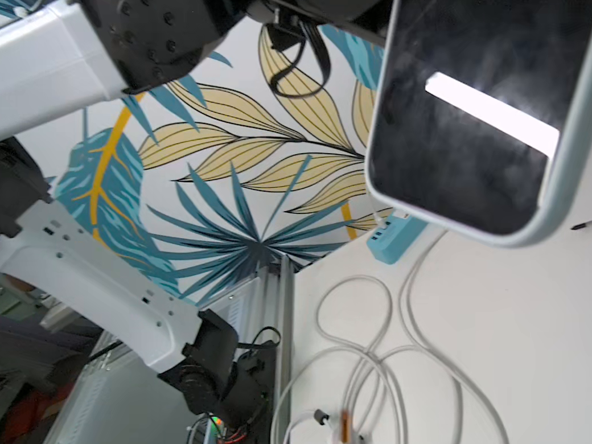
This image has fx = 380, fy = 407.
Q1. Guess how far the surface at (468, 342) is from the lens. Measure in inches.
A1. 15.3 in

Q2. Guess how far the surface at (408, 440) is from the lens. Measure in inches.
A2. 14.0 in

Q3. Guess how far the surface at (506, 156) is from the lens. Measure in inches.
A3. 3.3 in

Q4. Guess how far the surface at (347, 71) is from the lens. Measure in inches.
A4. 23.9 in

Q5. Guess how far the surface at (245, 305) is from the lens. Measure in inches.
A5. 28.6 in

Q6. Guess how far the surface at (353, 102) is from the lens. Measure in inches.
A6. 24.7 in

